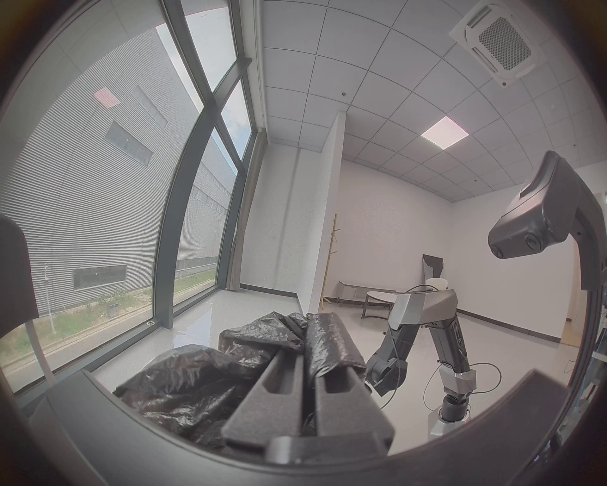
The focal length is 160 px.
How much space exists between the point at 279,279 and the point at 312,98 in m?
2.92

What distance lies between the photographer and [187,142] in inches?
43.38

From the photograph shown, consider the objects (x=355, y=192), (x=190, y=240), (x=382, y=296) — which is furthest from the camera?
(x=355, y=192)

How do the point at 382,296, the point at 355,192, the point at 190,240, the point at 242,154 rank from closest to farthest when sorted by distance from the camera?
1. the point at 190,240
2. the point at 382,296
3. the point at 242,154
4. the point at 355,192

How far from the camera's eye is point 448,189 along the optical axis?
9.532ft

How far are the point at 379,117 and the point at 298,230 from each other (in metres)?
2.25

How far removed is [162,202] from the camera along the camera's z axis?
1031 mm

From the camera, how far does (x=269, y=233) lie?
2881 mm

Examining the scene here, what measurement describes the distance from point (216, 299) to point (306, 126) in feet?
9.89

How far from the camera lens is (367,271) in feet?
9.78

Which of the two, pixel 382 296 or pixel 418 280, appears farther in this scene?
pixel 418 280

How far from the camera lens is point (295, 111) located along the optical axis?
6.827ft

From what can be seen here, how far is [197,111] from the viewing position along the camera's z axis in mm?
1071

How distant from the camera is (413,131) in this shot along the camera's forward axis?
186.2 cm

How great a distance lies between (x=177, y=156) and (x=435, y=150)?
11.515 ft

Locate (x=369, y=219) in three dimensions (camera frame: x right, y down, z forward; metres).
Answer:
(1.259, -0.456, 3.060)

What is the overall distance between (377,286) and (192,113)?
3.71 metres

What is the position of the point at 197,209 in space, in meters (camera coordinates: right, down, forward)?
(-1.178, -0.372, 1.585)

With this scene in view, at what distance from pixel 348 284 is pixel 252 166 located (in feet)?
8.69

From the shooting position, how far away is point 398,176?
10.218ft

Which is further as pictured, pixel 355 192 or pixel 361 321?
pixel 355 192

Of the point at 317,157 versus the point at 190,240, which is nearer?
the point at 190,240

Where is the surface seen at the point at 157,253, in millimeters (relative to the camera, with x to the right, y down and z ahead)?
(-1190, 82, 1038)
